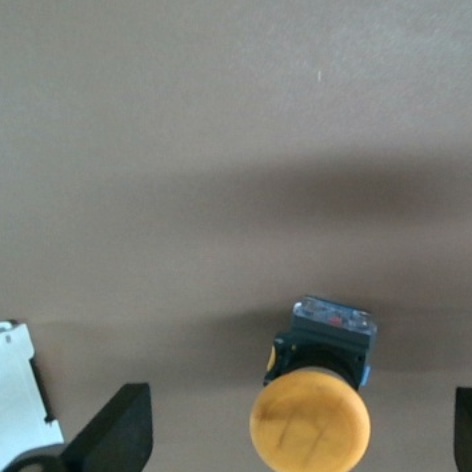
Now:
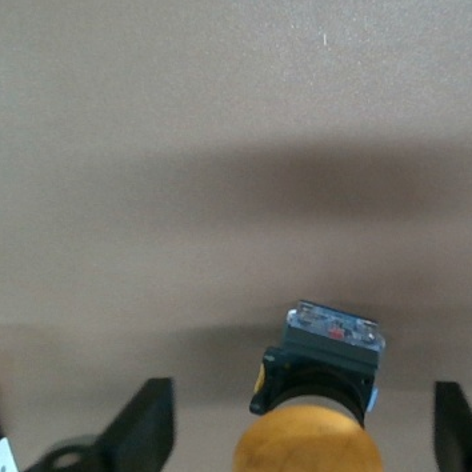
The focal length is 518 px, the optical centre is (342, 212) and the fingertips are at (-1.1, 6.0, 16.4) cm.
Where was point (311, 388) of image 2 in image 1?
[313, 361]
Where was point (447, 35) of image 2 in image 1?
[420, 70]
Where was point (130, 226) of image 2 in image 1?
[159, 235]
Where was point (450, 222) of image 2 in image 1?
[430, 225]
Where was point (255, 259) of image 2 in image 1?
[266, 260]
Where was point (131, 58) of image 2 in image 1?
[159, 96]
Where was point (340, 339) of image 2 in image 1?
[338, 326]
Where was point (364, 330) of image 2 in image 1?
[359, 318]
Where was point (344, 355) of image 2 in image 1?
[342, 338]
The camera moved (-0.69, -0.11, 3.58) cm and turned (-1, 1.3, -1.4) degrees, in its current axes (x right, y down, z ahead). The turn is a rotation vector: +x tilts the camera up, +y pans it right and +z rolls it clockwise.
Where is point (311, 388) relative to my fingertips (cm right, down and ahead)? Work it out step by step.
Same point in image 1: (313, 361)
Lens distortion: small
Without the rotation = (313, 361) rotated by (1, -1.3, 1.4) degrees = (298, 351)
Shift in y = 351 - 388 = -37 px
Pixels from centre = 351 - 212 = 139 px
Depth = (focal length × move down - pixels from centre × move ahead) / shift = (518 × (-0.11) - 139 × 3.58) / (-37) = (-56.98 - 497.62) / (-37) = -554.6 / (-37) = 15.0 cm
Right of the camera = (x - centre x) × depth / focal length = (311 - 342) × 15.0 / 518 = -0.9 cm
Down from the camera = (y - centre y) × depth / focal length = (388 - 212) × 15.0 / 518 = 5.1 cm
From the fingertips = (right, down, depth) - fingertips = (-0.9, 5.1, 15.0) - (-1.1, 6.0, 16.4) = (0.2, -0.9, -1.4) cm
If I closed now, would that point be between the fingertips? yes
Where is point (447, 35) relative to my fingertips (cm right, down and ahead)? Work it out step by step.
Same point in image 1: (420, 70)
Lens distortion: small
Without the rotation = (420, 70) rotated by (1, -1.3, 1.4) degrees = (412, 63)
Shift in x = 412 - 447 = -35 px
Pixels from centre = 412 - 342 = 70 px
Depth = (focal length × move right - pixels from centre × move ahead) / shift = (518 × (-0.69) - 70 × 3.58) / (-35) = (-357.42 - 250.6) / (-35) = -608.02 / (-35) = 17.4 cm
Right of the camera = (x - centre x) × depth / focal length = (447 - 342) × 17.4 / 518 = 3.5 cm
Down from the camera = (y - centre y) × depth / focal length = (35 - 212) × 17.4 / 518 = -5.9 cm
From the fingertips = (right, down, depth) - fingertips = (3.5, -5.9, 17.4) - (-1.1, 6.0, 16.4) = (4.6, -11.9, 1.0) cm
If I closed now, would that point be between the fingertips? no
